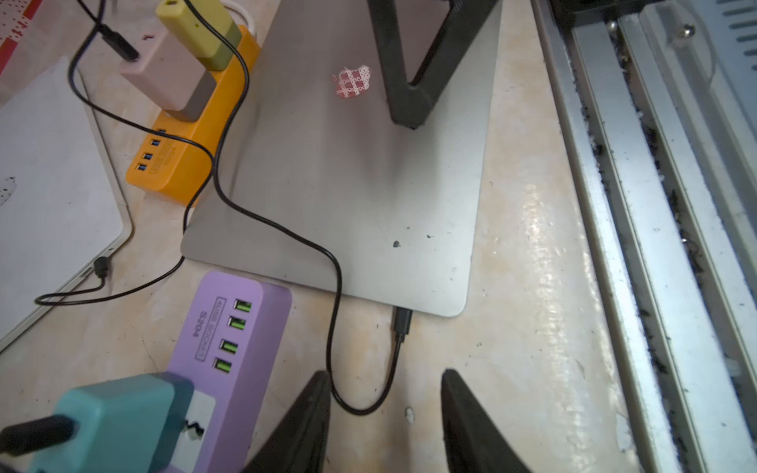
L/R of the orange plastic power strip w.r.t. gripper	left
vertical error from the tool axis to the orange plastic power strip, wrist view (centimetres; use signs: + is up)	3.6
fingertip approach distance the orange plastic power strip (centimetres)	14.2
